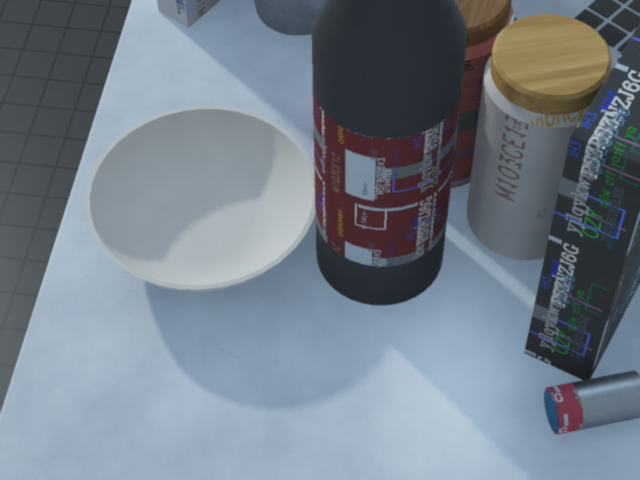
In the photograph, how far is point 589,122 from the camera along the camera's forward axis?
0.62 metres

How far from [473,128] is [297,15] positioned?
17.2cm

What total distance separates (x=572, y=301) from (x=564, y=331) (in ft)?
0.10

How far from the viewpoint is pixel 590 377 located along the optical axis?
2.471 feet

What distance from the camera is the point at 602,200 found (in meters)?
0.64

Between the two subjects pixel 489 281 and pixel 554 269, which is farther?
pixel 489 281

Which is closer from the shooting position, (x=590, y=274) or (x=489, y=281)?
(x=590, y=274)

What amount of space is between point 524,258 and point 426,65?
200 millimetres

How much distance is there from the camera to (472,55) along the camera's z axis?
2.430 ft

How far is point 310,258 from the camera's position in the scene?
31.84 inches

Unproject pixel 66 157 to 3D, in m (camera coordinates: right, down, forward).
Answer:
(-0.380, -0.124, 2.026)

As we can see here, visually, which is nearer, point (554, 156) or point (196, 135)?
point (554, 156)

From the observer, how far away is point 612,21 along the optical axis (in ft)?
2.97

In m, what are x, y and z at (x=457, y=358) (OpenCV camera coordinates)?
(0.078, 0.067, 0.767)

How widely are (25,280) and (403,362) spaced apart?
1.22 m

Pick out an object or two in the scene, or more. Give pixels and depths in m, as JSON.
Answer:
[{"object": "battery", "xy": [593, 402], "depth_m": 0.721}]

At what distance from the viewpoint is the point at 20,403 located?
0.75m

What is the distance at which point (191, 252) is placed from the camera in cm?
80.7
